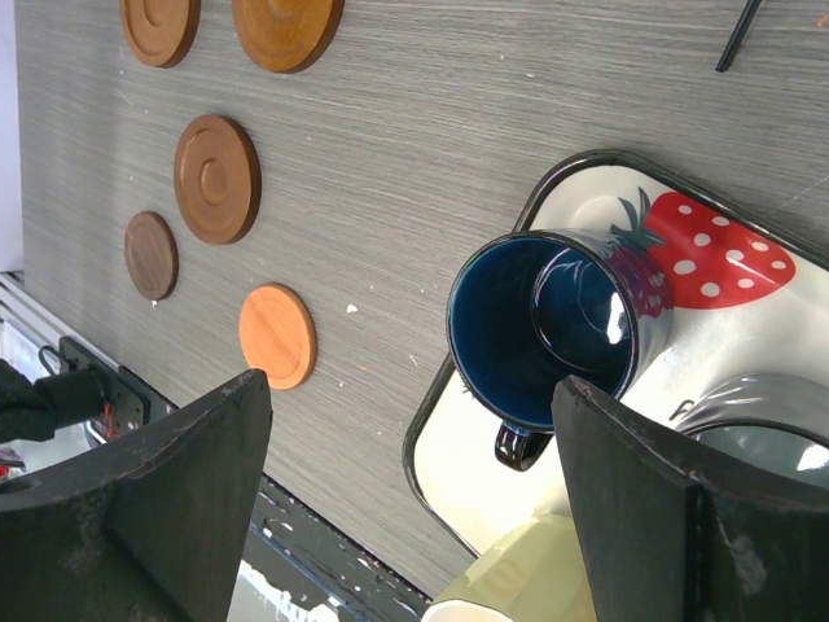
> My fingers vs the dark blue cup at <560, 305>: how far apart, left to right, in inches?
Right: 3.2 in.
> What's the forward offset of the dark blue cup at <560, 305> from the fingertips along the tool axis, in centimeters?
12.5 cm.
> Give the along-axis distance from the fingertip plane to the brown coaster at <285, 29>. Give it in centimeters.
33.9 cm.
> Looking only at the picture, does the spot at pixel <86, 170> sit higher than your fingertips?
Yes.
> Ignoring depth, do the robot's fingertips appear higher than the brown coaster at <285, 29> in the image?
No.
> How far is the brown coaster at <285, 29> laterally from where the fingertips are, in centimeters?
Left: 9.5 cm.
